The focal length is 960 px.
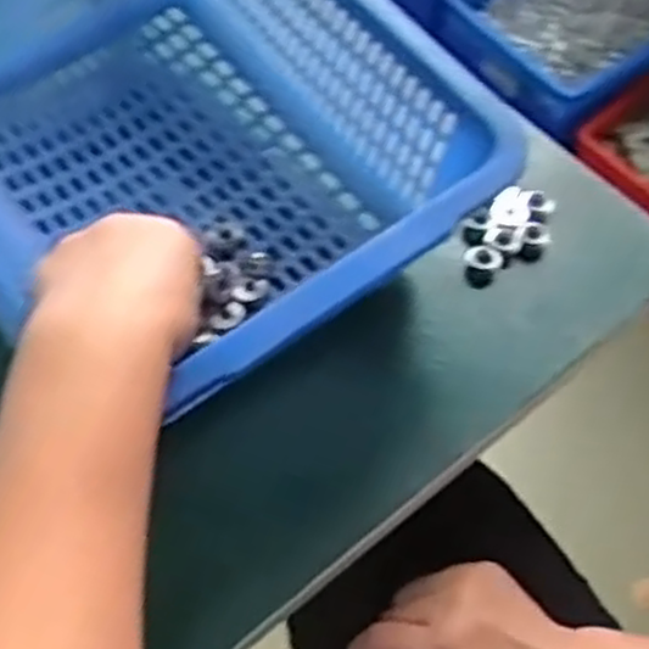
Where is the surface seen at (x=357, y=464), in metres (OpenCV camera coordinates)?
(0.019, 0.080, 0.549)

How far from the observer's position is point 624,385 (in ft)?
4.103

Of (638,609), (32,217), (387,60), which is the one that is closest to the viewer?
(387,60)

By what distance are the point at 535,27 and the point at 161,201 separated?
3.214 feet

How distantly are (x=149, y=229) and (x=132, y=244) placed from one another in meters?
0.017

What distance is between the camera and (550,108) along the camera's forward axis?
4.601ft

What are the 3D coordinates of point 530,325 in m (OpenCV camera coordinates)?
(0.123, 0.001, 0.571)

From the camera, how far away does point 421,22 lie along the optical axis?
1.490m

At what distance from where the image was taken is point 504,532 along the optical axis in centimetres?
61.5

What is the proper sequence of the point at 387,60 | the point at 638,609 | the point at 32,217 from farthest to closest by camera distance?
the point at 638,609 → the point at 32,217 → the point at 387,60

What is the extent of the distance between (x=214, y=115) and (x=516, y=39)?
91.4 centimetres

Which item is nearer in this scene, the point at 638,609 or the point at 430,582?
the point at 430,582

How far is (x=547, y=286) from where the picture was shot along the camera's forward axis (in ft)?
1.913

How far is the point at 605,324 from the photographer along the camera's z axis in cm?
56.9

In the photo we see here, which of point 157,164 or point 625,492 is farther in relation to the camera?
point 625,492

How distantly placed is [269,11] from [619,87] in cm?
96.0

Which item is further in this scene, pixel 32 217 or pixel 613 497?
pixel 613 497

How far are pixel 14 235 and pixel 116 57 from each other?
0.164 m

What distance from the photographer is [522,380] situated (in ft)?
1.837

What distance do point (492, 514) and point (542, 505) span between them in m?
0.716

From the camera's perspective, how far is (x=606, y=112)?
1.392 m

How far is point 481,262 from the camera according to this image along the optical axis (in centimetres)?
57.9

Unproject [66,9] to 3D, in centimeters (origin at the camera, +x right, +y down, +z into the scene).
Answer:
(-18.0, -22.0, 65.6)
